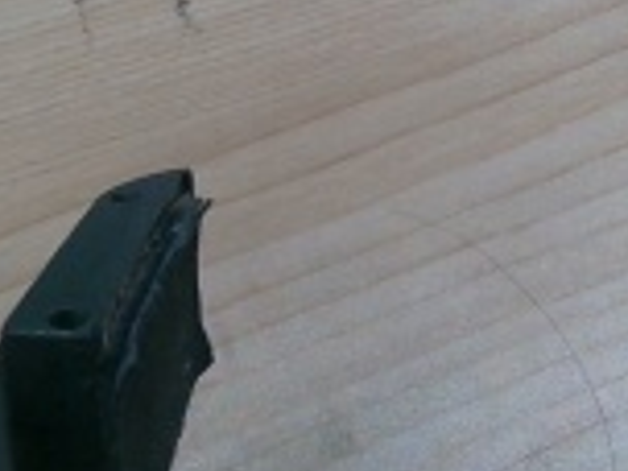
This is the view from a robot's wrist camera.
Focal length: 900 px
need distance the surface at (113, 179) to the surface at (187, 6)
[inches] about 1.8 inches
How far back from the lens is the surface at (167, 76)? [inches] about 7.3 inches
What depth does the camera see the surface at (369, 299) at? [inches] about 6.1 inches
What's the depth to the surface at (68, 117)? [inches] about 7.2 inches
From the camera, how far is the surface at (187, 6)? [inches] about 7.7 inches
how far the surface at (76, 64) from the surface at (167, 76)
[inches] about 0.8 inches
